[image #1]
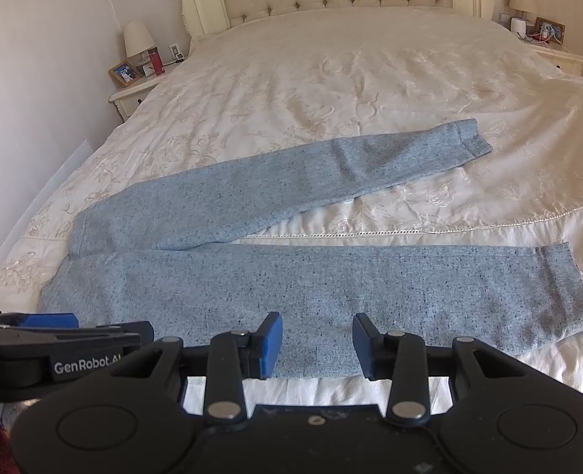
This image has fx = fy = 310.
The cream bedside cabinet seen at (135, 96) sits 175.0cm from the camera.
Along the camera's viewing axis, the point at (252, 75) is 103.6cm out.
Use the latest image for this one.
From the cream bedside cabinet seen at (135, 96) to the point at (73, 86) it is 45.1cm.
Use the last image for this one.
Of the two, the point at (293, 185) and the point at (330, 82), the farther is the point at (330, 82).
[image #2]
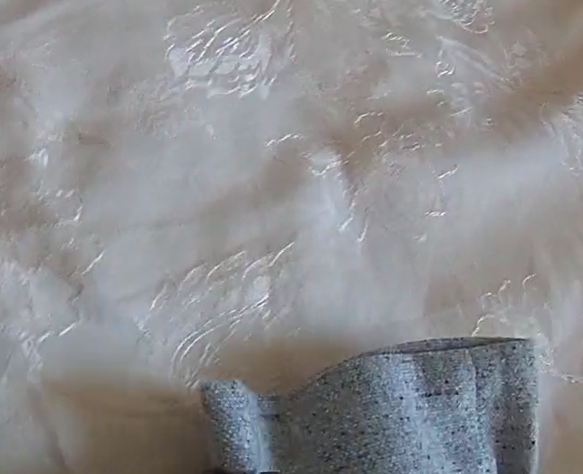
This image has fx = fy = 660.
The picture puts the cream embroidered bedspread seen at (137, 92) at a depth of 24.5cm.
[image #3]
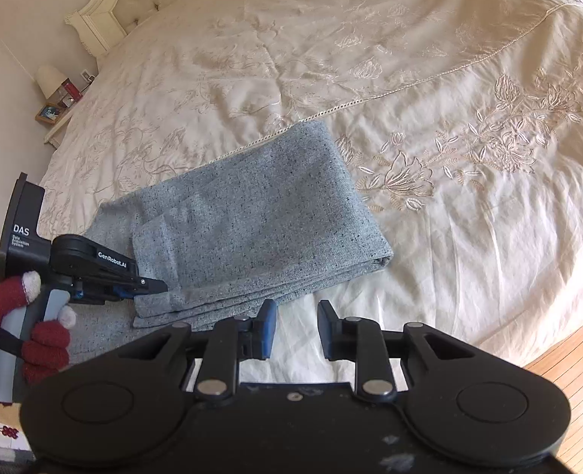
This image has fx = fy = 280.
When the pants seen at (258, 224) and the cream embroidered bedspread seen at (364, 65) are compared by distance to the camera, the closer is the pants.
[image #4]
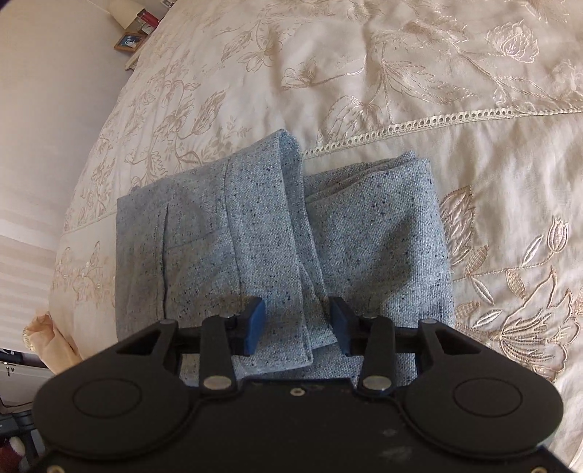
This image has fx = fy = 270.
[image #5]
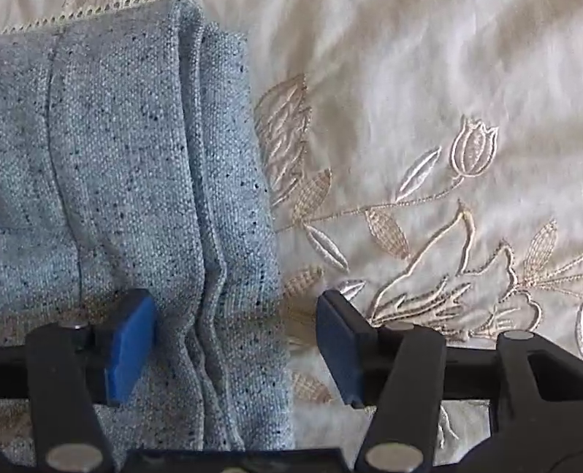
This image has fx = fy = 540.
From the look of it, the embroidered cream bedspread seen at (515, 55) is 16.9cm from the camera.
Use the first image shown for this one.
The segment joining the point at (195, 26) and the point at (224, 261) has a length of 193.9cm.
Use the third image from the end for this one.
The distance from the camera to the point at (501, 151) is 23.9cm.
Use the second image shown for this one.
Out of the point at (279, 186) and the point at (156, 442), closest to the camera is the point at (156, 442).
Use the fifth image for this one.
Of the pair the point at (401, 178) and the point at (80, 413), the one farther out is the point at (401, 178).
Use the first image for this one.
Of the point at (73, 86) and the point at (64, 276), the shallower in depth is the point at (64, 276).
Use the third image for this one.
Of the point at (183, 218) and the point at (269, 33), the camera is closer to the point at (183, 218).
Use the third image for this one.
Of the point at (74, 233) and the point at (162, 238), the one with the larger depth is the point at (74, 233).
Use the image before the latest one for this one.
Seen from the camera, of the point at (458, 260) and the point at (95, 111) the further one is the point at (95, 111).
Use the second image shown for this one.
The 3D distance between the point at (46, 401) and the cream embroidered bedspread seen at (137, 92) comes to 12.5cm.
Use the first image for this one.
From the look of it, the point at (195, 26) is 166.9cm from the camera.
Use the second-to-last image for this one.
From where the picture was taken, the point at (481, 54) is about 14.0cm away.
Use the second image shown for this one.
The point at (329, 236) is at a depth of 25.0cm.
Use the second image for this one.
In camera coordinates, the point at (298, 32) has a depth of 30.9cm.
